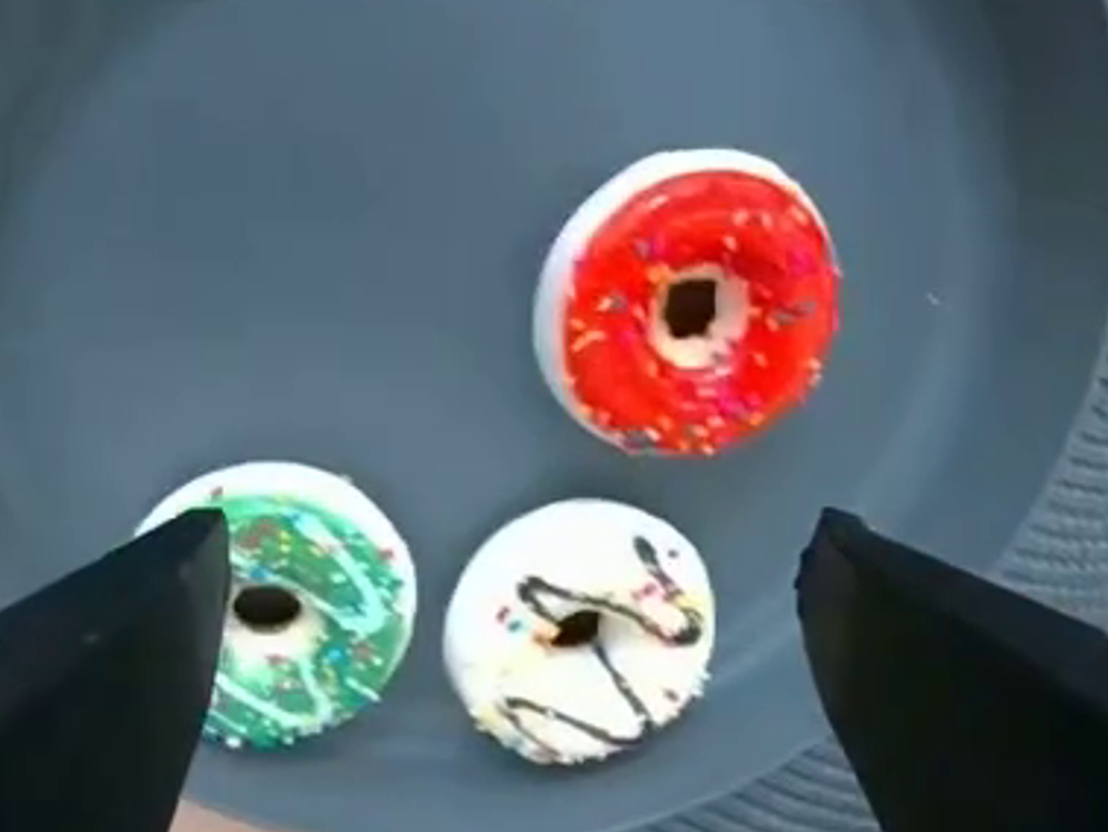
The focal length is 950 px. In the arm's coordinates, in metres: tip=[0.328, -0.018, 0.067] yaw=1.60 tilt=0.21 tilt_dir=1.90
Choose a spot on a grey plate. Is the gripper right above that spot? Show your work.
Grey plate: pixel (83, 186)
Going straight down, the gripper lands at: (440, 426)
Offset right in the image ≈ -0.053 m
Offset up in the image ≈ 0.041 m
Image right, in the arm's axes = (cos(yaw), sin(yaw)) = (cos(1.60), sin(1.60)) = (-0.029, 1.000)
Image up, in the arm's axes = (-sin(yaw), cos(yaw)) = (-1.000, -0.029)
Move = offset right · image right + offset up · image up = -0.053 · (-0.029, 1.000) + 0.041 · (-1.000, -0.029) = (-0.039, -0.054) m
Target = tip + move = (0.328, -0.018) + (-0.039, -0.054) = (0.289, -0.072) m
Distance to move = √((-0.039)² + (-0.054)²) = 0.067 m
Lined up (within 0.02 m)? 0.067 ≥ 0.02, so no
